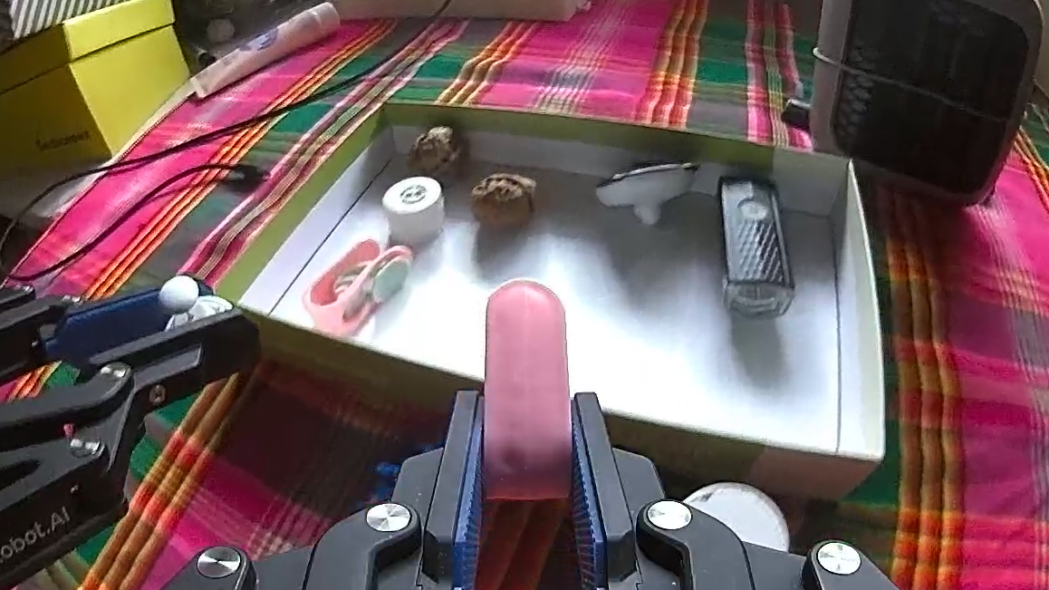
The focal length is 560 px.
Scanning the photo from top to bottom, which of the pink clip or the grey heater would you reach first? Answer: the grey heater
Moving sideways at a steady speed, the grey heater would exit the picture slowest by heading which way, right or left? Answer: left
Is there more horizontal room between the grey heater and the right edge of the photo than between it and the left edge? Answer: no
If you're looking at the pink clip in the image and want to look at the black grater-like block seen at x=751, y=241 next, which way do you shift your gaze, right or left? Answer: right
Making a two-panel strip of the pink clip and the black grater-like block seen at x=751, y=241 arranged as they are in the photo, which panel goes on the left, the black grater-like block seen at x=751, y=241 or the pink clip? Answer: the pink clip
